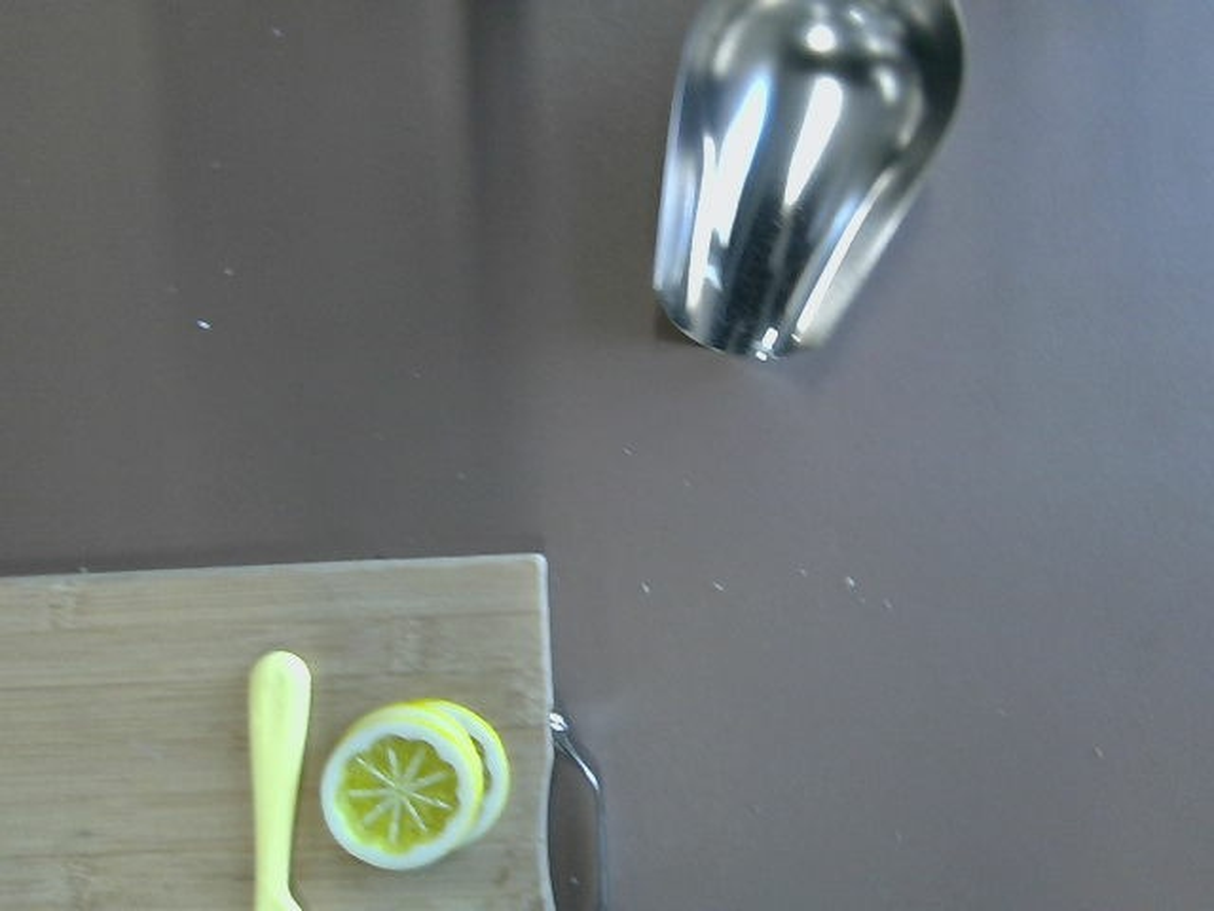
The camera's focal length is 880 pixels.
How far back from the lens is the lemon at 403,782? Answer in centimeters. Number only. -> 32.5
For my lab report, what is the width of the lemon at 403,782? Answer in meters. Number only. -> 0.060
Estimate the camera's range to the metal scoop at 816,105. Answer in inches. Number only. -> 12.4
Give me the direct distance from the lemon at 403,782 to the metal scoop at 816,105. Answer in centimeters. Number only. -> 29.0
